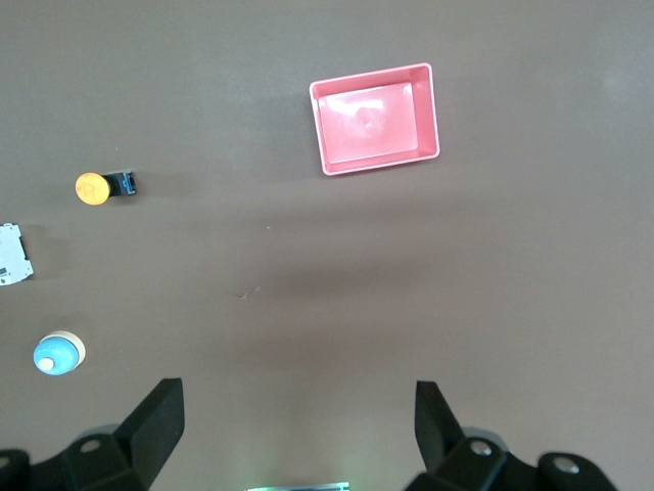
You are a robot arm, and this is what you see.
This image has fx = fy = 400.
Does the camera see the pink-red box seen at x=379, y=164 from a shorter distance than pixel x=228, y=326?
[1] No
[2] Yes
2
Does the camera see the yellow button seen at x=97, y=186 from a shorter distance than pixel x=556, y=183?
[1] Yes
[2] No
1
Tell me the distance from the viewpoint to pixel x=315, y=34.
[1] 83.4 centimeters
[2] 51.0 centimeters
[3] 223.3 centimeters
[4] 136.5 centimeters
2
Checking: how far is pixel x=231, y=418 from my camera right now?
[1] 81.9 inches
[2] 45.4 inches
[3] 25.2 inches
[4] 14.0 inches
3
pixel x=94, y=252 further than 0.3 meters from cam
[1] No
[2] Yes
2
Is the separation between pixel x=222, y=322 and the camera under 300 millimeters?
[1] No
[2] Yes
1
